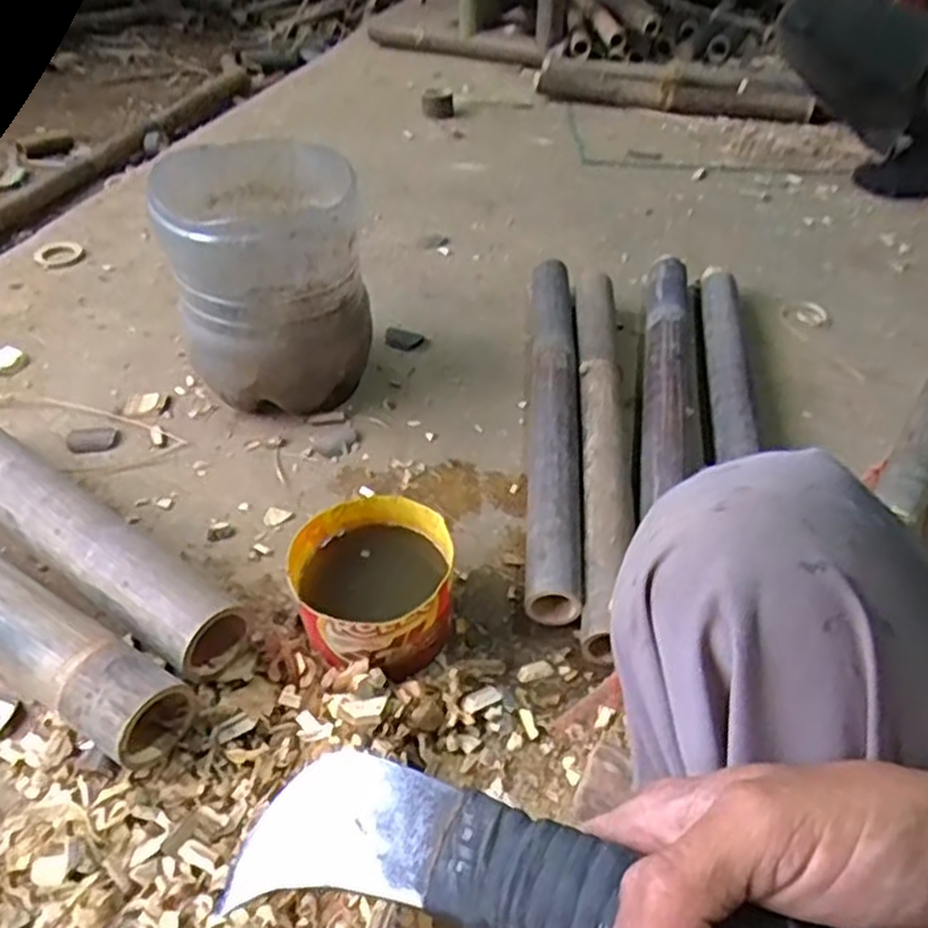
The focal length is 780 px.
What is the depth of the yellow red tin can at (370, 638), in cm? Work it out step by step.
Edge pixels: (390, 494), (390, 676)
Actual size ≈ 17.8 cm
Size in pixels = 676 - 494 = 182 px
Depth = focal length · actual size / size in pixels = 780 · 17.8 / 182 = 76.3 cm
